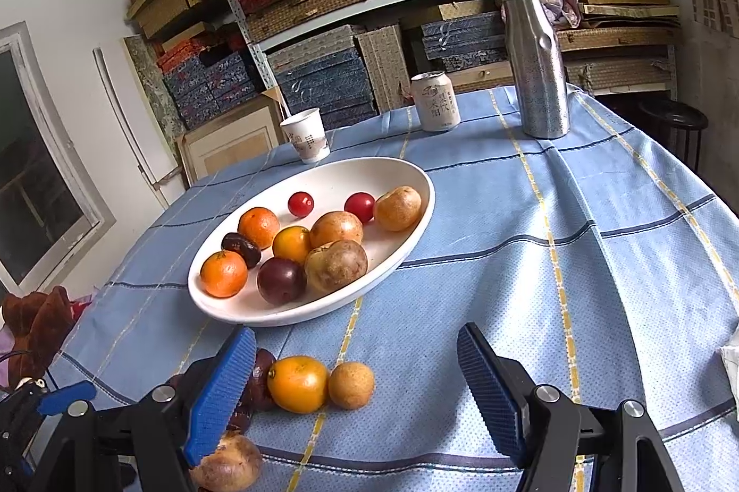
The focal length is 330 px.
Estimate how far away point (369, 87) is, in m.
1.293
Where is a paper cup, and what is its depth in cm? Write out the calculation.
Location: (305, 135)
Opposite edges: (291, 144), (324, 130)
Span in pixels = √((324 − 291)² + (144 − 130)²) = 36 px
Actual span ≈ 6.1 cm
Depth = focal length × actual span ÷ span in pixels = 330 × 6.1 ÷ 36 = 55.9 cm
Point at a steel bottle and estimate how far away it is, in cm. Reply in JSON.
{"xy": [537, 61], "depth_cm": 30.7}
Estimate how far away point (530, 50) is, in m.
0.304
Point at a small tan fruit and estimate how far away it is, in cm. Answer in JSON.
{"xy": [352, 386], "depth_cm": 16.9}
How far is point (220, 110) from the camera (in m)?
1.490
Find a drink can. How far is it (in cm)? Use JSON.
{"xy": [436, 101], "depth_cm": 44.5}
